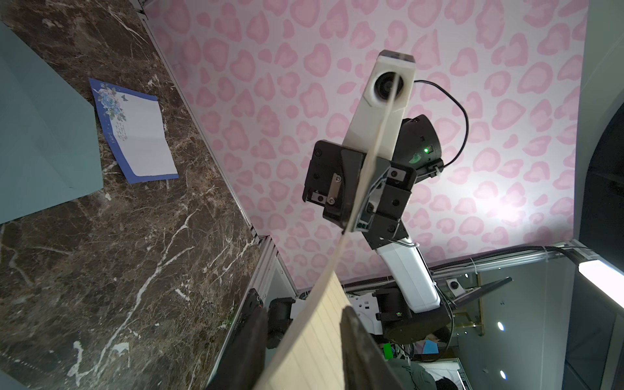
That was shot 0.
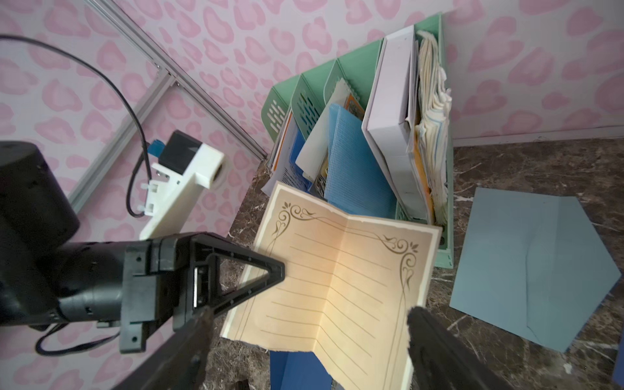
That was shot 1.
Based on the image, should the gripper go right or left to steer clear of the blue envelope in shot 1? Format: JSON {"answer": "left"}
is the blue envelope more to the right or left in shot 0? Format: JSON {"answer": "left"}
